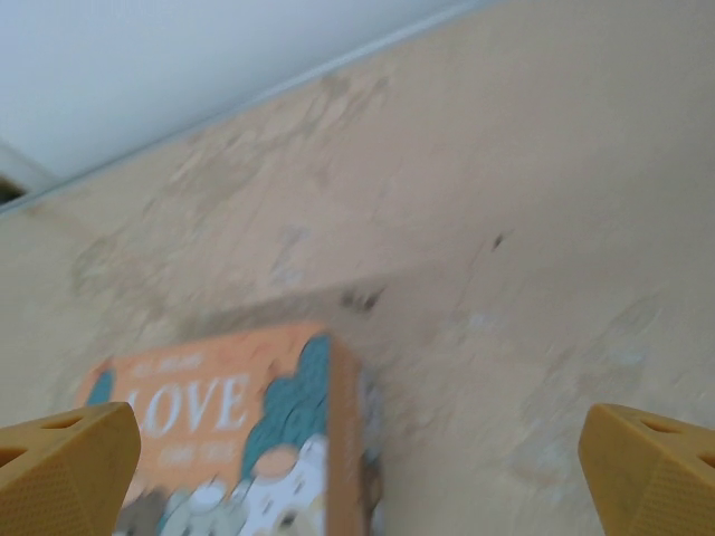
### What distance separates pixel x=437, y=380 from the camera? Answer in a sentence.
The camera is 25.6 cm from pixel x=437, y=380.

### Which of these two is further from the camera: pixel x=705, y=190, pixel x=34, y=273? Tell me briefly.
Farther: pixel x=34, y=273

### Where along the depth axis is pixel x=394, y=451, counting from the camera? Tell me briefly.
About 24.6 cm.

### If you measured straight from pixel x=596, y=222 to pixel x=154, y=313 with a ruler, what would you get? Answer in a sentence.
The distance is about 35.0 cm.

### Is pixel x=623, y=93 set back farther from the camera than pixel x=154, y=313? Return a boolean.
False

